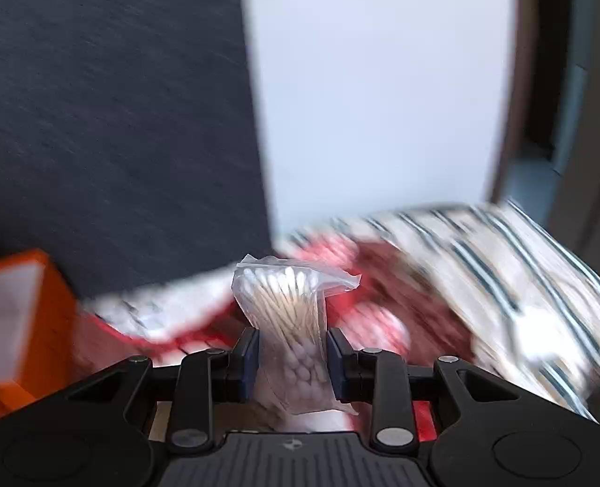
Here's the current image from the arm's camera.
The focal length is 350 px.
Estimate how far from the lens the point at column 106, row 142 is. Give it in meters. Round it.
Approximately 0.32 m.
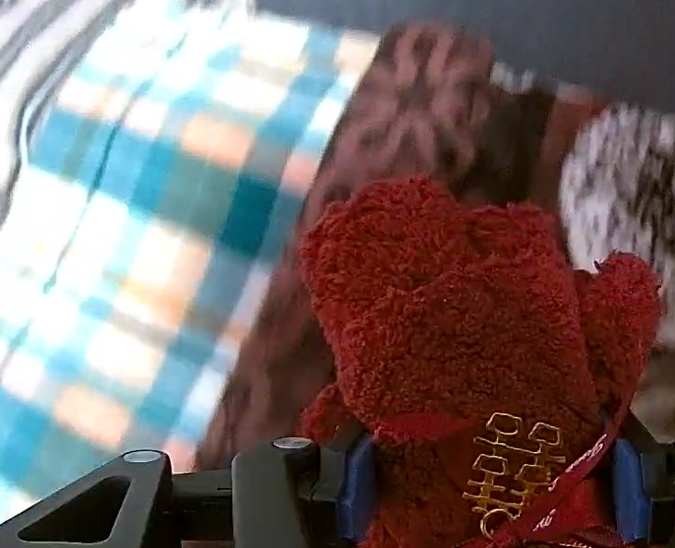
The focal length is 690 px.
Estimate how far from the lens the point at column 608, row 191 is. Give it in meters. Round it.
Approximately 0.33 m.
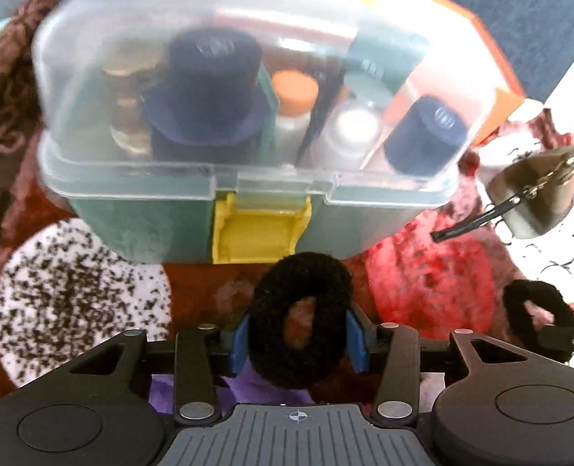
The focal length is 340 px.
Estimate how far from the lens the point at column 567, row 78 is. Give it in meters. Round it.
Approximately 0.43 m.
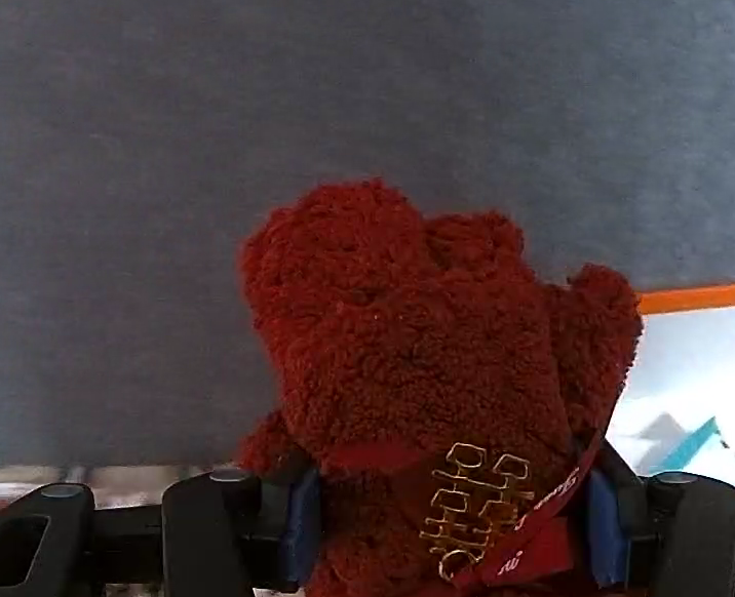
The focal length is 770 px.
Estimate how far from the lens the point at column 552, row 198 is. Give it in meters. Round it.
Approximately 0.26 m.
